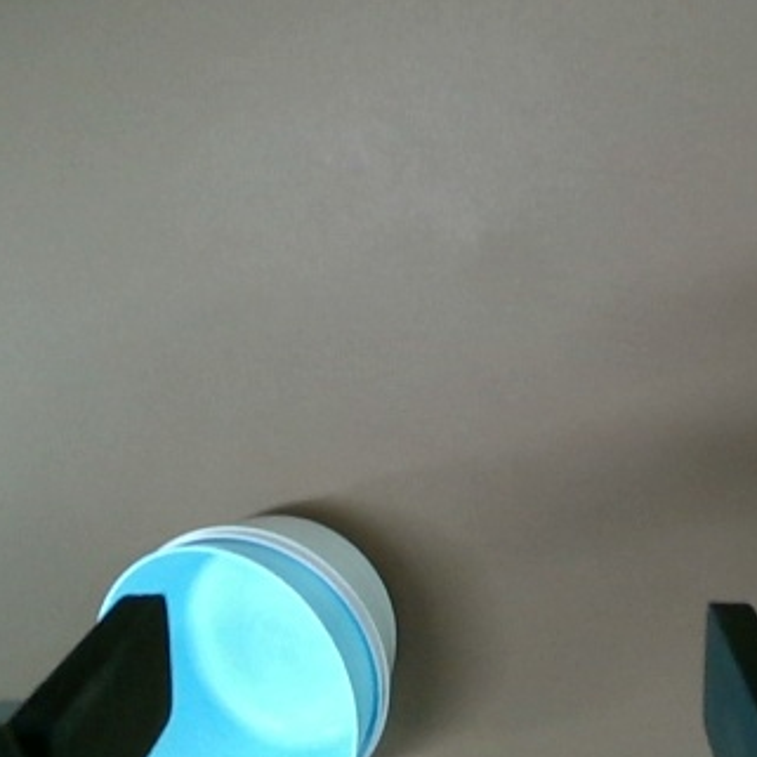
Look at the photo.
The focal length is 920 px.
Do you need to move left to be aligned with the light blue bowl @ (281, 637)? yes
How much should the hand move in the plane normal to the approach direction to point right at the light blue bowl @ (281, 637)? The gripper should go 85 mm to the left and 121 mm down.
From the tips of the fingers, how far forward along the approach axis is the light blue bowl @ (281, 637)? Estimated 223 mm.
